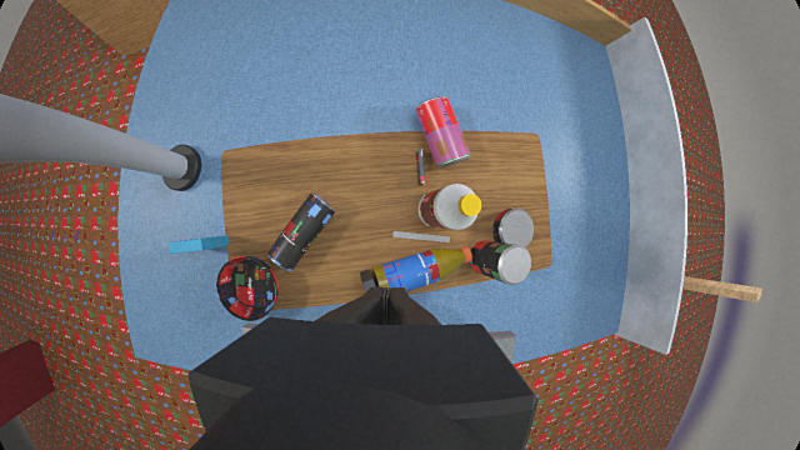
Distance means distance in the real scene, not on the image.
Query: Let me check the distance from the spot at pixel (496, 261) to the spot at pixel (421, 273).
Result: Roughly 12.4 cm.
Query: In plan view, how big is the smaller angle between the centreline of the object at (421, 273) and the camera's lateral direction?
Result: Roughly 16 degrees.
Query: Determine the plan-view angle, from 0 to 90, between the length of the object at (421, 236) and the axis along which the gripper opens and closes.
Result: Roughly 6 degrees.
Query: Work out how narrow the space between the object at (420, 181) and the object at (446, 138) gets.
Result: Roughly 1.3 cm.
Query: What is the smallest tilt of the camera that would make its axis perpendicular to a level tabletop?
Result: Roughly 11 degrees.
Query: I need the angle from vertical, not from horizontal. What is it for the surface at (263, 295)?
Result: Roughly 90 degrees.
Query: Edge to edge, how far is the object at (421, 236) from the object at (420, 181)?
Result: Roughly 8.8 cm.
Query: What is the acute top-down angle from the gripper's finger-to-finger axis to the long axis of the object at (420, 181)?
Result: Roughly 86 degrees.
